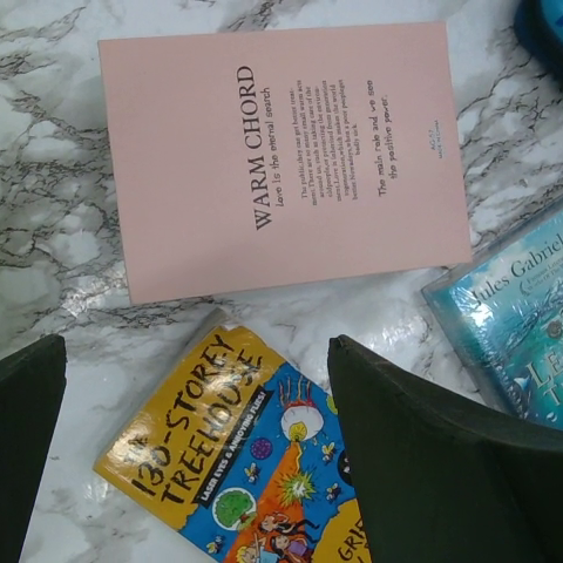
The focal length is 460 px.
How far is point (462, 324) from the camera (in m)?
0.314
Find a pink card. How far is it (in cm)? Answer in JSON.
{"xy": [282, 157], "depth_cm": 27.6}
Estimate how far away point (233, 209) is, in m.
0.272
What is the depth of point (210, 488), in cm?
29.3
